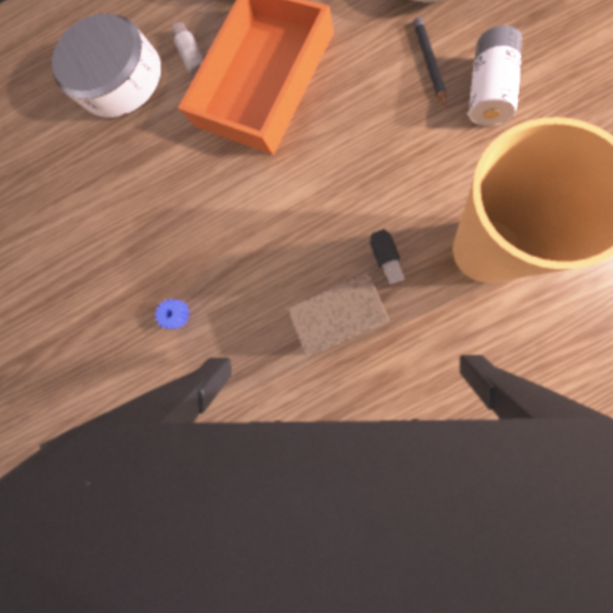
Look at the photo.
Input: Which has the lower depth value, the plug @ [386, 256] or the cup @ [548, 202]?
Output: That would be the cup.
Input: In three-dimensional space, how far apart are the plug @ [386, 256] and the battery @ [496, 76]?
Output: roughly 15.0 cm
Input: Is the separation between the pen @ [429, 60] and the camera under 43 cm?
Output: Yes.
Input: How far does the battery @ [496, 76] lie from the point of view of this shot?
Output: Approximately 21.9 cm.
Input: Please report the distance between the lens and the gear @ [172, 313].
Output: The gear @ [172, 313] sits about 28.4 cm away.
